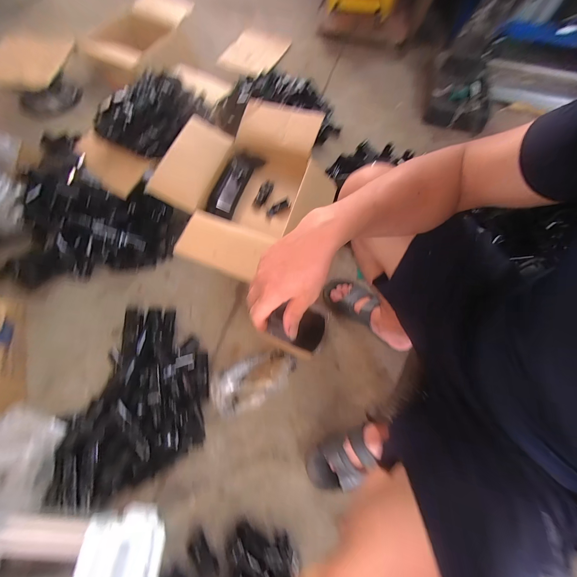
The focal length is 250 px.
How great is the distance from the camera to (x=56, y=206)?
715 millimetres

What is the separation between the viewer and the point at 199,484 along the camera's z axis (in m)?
0.591

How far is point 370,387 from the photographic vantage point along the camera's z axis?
676mm

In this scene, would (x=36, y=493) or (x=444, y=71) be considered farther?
(x=444, y=71)

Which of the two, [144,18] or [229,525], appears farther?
[144,18]

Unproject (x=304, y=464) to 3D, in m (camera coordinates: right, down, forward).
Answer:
(0.039, 0.438, 0.613)

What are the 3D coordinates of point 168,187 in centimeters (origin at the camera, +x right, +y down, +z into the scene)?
(-33.5, -28.1, 68.6)

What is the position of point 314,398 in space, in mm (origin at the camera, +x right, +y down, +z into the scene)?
(69, 296, 662)

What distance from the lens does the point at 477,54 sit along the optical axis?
1.115m

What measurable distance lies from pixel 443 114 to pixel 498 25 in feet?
1.809

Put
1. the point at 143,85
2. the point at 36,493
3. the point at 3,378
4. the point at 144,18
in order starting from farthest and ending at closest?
the point at 144,18 > the point at 143,85 > the point at 3,378 > the point at 36,493

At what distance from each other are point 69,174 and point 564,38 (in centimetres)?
231.8

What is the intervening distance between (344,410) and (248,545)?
14.10 inches

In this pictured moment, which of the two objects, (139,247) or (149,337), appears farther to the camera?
(139,247)

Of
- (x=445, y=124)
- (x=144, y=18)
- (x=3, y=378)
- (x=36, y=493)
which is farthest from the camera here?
(x=144, y=18)

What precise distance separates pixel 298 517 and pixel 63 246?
977mm

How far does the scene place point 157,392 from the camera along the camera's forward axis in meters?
0.608

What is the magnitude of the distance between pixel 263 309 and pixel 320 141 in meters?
0.944

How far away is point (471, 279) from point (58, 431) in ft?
3.178

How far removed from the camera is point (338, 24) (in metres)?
1.225

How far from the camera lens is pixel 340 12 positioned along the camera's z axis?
119.6 centimetres

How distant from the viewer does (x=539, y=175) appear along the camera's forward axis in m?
0.265

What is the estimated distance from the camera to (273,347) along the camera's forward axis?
0.705 m
